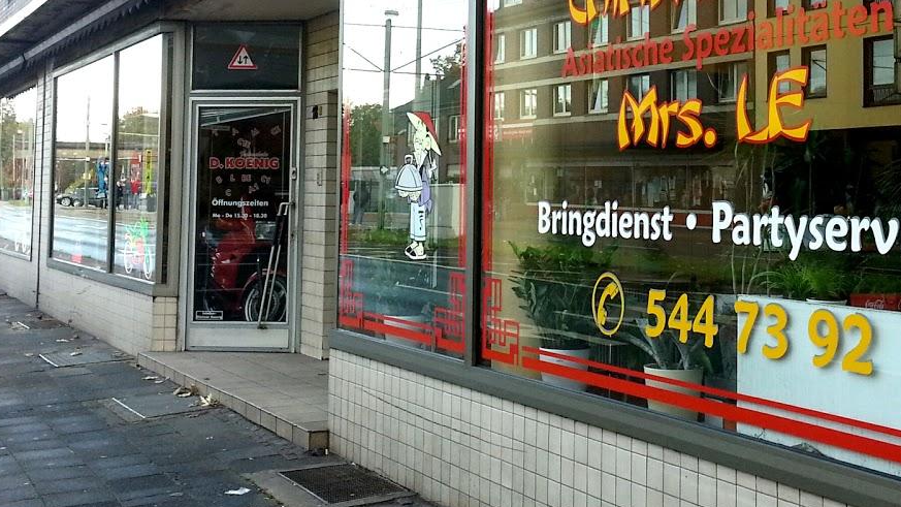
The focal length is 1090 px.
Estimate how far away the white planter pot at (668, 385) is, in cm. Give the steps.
Endpoints: (645, 385), (701, 385)
True size ≈ 22.7 cm
Apparent size = 701 − 645 = 56 px
Depth = focal length × true size ÷ apparent size = 1090 × 22.7 ÷ 56 = 441.8 cm
